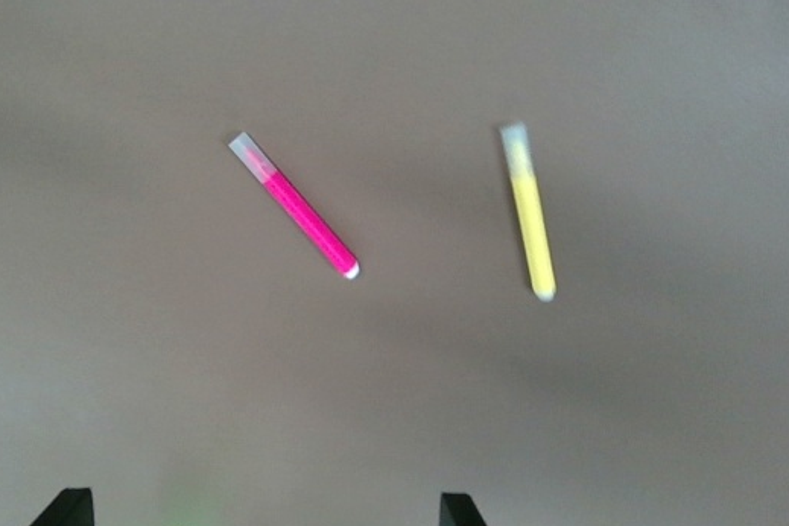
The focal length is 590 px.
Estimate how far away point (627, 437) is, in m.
0.502
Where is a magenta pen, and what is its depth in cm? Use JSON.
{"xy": [243, 146], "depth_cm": 41.3}
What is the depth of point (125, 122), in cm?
41.6
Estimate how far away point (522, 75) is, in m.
0.377
